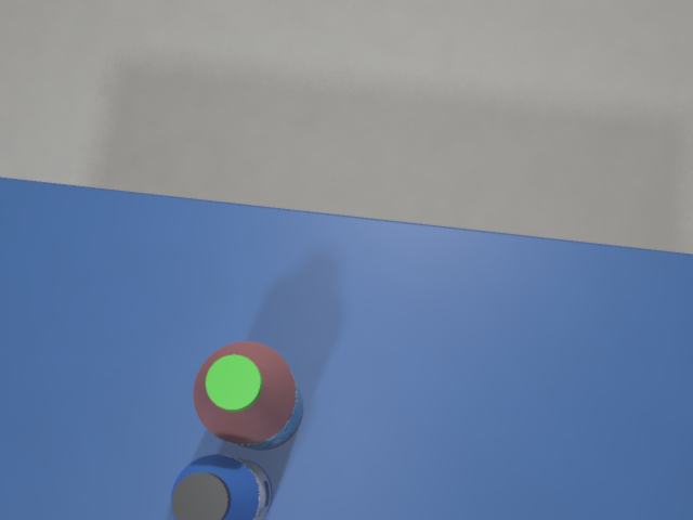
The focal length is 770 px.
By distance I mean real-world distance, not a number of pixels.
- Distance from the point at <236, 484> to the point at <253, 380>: 6.7cm
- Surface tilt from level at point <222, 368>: 0°
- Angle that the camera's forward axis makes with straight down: 16°
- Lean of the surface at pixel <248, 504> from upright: 22°
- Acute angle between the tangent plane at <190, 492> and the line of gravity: 90°
